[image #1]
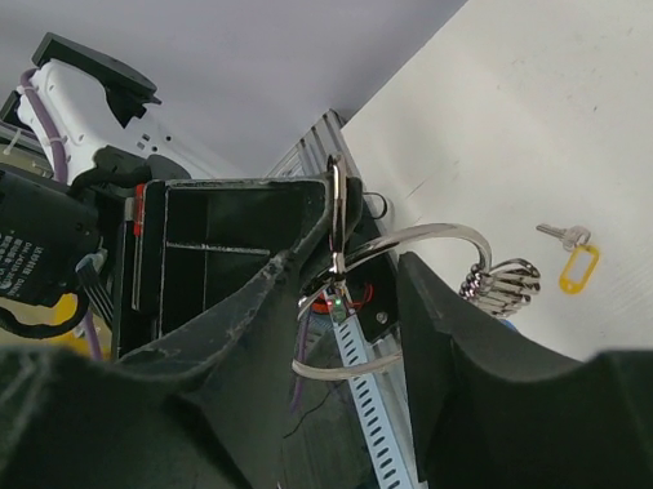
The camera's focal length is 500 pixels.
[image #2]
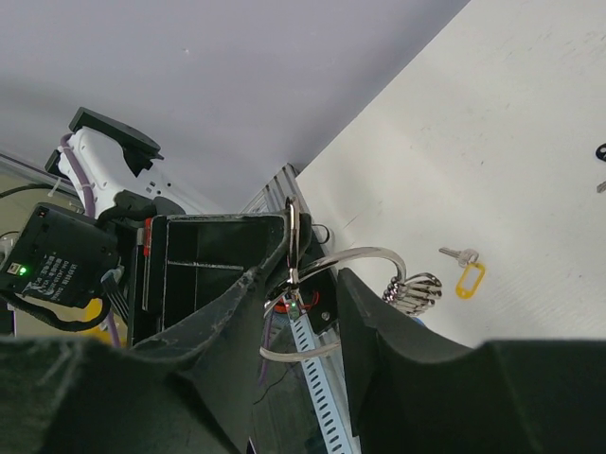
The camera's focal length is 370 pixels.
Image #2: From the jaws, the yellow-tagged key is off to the right as seen in the photo.
